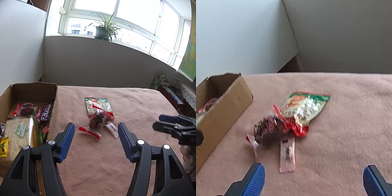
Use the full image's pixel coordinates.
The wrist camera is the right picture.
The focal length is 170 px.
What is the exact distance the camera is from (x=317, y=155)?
209mm

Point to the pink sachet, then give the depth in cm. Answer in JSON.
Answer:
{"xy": [287, 155], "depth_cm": 22.0}

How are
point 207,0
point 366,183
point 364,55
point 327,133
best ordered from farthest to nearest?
point 364,55 → point 207,0 → point 327,133 → point 366,183

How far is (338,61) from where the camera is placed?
0.785 meters

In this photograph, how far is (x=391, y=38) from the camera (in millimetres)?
573

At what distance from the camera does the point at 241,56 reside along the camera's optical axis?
60.5 cm

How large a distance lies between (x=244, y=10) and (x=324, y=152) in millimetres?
592

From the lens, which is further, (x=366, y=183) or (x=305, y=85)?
(x=305, y=85)

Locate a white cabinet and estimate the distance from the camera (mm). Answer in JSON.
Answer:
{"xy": [200, 29], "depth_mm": 451}

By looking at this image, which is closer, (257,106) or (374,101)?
(374,101)

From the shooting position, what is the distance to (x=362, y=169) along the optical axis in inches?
6.78

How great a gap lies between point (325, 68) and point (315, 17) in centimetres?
27.1

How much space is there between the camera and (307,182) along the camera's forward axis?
18.4 centimetres

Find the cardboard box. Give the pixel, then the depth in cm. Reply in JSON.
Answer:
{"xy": [211, 135], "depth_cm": 27.9}

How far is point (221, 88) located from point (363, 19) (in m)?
0.563

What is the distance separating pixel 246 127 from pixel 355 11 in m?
0.588

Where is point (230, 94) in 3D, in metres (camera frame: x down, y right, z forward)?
(-0.010, -0.118, 0.304)

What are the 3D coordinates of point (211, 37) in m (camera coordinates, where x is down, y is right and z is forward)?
(-0.202, -0.271, 0.488)

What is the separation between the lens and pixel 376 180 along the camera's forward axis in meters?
0.082

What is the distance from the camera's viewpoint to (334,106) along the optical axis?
26.6 centimetres
